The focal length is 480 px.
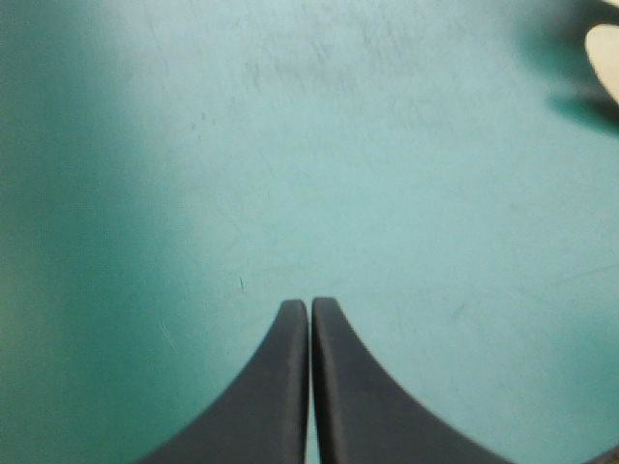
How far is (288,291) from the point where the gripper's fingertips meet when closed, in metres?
0.201

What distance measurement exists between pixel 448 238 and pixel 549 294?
0.075 meters

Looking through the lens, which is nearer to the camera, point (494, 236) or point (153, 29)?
point (494, 236)

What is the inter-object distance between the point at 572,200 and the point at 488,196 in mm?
64

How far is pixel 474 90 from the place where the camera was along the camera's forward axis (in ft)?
1.409

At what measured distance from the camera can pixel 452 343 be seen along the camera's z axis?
1.002ft

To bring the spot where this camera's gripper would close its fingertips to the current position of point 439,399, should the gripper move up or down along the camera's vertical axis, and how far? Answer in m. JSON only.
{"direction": "down", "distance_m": 0.083}

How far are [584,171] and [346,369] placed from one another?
0.376 metres

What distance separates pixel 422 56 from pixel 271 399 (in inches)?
16.83

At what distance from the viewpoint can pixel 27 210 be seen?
341 mm

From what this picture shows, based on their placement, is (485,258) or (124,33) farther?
(124,33)

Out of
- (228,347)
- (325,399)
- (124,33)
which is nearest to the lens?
(325,399)

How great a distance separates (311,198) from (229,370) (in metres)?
0.136

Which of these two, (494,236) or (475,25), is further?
(475,25)

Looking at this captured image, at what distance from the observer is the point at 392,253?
0.337 metres

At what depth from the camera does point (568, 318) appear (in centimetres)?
31.8

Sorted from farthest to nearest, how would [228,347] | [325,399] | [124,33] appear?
[124,33]
[228,347]
[325,399]

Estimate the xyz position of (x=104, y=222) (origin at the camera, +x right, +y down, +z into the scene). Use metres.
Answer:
(-0.141, 0.010, 0.339)

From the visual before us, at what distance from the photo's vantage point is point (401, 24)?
1.549 ft

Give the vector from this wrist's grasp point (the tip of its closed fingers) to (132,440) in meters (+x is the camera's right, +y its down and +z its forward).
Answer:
(-0.098, 0.098, 0.148)

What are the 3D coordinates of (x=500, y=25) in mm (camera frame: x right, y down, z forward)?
(194, -182, 480)

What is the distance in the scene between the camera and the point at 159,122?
0.389 metres

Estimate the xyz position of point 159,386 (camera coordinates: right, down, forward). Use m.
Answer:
(-0.086, 0.105, 0.284)

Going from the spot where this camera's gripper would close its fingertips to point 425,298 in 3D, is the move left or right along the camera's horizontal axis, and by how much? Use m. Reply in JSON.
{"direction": "right", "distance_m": 0.078}

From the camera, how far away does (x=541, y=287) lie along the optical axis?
330 mm

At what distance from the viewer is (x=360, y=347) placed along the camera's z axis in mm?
92

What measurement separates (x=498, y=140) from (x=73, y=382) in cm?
35.5
